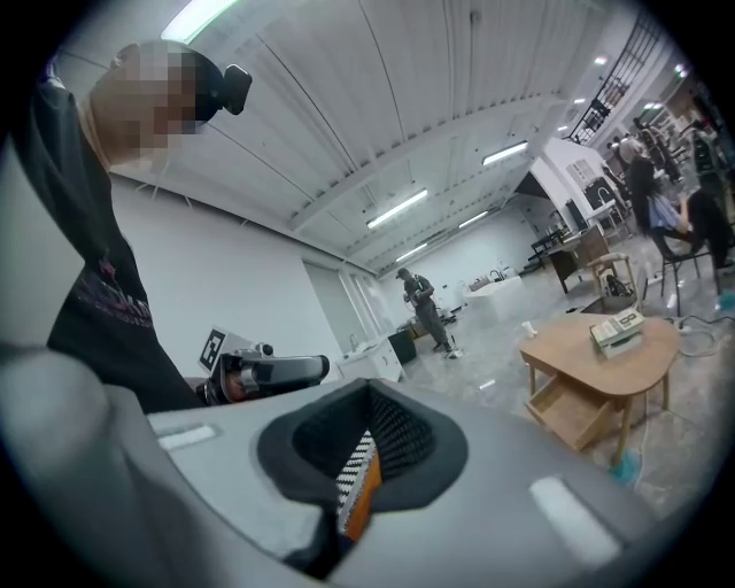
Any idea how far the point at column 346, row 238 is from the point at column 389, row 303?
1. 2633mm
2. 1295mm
1
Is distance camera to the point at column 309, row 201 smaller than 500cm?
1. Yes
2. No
1
